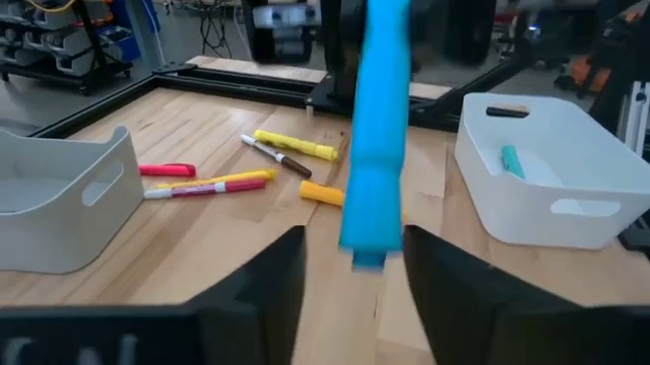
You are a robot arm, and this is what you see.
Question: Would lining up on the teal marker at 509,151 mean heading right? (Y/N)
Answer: Y

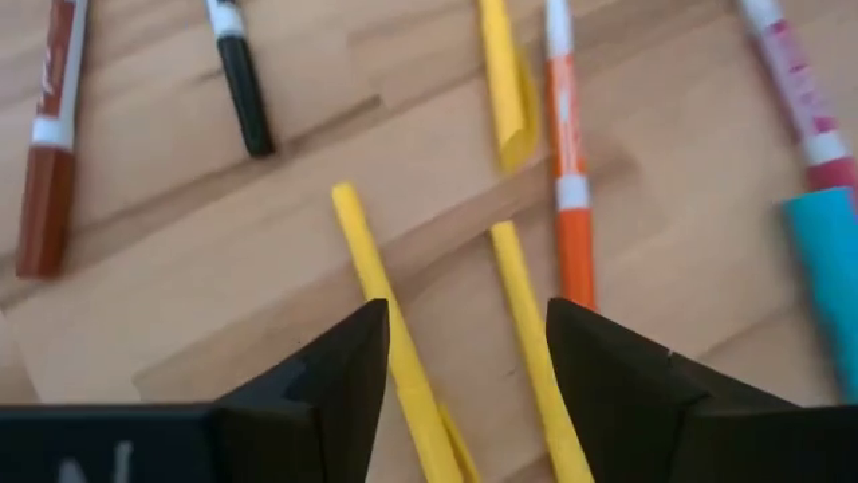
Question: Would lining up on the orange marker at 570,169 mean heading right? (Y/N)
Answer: Y

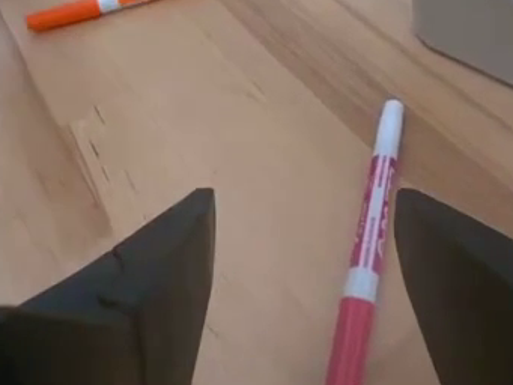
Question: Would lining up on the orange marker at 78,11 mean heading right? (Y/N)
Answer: N

